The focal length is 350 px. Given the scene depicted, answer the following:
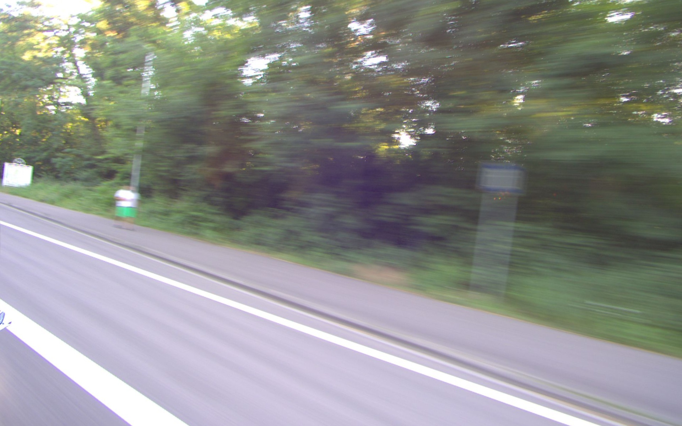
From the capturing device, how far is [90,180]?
27.3 meters

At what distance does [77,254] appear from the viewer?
8.25m

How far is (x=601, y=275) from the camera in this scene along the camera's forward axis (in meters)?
6.86

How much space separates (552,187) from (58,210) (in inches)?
906

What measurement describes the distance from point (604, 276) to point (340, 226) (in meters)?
6.70

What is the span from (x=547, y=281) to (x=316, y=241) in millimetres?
6335

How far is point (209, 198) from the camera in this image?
683 inches

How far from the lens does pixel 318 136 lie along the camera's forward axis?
9.92 metres

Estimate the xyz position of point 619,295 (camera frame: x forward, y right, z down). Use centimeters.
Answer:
(674, 533, 136)

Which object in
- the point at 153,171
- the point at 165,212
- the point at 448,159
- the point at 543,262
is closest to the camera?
the point at 543,262

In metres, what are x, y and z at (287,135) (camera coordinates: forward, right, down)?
(10.15, -1.60, -2.43)

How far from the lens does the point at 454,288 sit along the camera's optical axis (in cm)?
873

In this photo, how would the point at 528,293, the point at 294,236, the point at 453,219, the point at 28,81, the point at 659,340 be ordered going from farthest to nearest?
the point at 28,81 → the point at 294,236 → the point at 453,219 → the point at 528,293 → the point at 659,340

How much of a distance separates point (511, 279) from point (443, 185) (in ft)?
10.0

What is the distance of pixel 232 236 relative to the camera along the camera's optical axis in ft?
45.9

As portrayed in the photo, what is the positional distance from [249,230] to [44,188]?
2309 centimetres

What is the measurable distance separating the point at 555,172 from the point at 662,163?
1.76 meters

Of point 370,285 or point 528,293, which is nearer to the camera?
point 528,293

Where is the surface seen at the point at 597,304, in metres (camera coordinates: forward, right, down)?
(6.83, 4.98, 1.54)

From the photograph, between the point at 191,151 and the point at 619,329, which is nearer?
the point at 619,329

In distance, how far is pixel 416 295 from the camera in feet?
26.2

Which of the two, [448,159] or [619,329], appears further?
[448,159]

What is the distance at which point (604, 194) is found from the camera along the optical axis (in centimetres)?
749
